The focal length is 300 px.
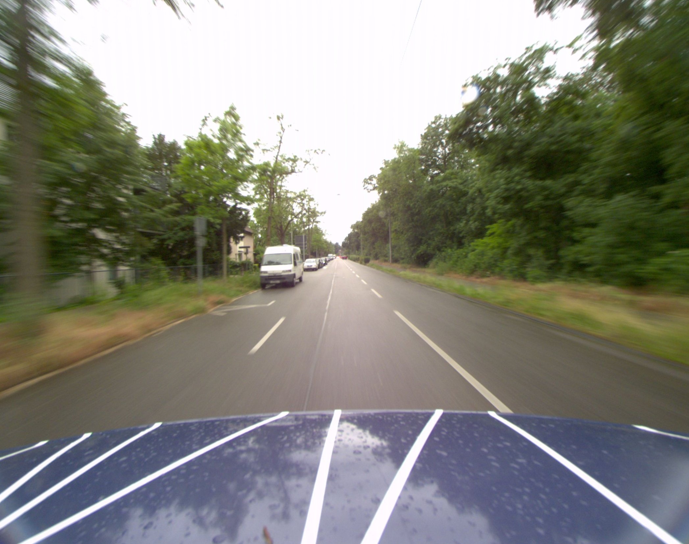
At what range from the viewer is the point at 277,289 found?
55.7ft

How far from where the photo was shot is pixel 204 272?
75.1ft

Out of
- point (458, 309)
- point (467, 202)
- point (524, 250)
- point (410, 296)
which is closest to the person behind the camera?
point (458, 309)

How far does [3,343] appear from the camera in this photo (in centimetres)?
484

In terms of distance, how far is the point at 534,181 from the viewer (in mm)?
18138

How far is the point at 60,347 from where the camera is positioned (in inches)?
203

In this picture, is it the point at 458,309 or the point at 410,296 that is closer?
the point at 458,309

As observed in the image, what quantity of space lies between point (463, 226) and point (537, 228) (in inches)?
483

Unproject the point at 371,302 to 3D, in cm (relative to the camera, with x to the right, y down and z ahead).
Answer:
(98, 112, 1130)

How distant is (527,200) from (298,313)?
15.5m

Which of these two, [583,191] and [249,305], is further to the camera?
[583,191]

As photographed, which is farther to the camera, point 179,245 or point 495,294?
point 179,245

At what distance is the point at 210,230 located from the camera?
21.5 m

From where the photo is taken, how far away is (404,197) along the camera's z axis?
1528 inches

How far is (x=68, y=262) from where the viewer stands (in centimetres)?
1031

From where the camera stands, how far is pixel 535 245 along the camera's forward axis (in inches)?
709

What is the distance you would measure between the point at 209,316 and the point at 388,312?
5.71 meters

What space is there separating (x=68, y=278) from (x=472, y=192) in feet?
99.1

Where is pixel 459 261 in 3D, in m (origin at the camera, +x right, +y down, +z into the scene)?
(10.50, -1.03, 27.62)

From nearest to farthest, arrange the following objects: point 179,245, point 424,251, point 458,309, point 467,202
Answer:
point 458,309 → point 179,245 → point 467,202 → point 424,251

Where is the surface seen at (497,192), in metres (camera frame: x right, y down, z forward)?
(9.19, -4.77, 17.98)

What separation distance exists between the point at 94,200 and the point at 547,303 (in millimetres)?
16409

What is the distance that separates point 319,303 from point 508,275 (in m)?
12.7
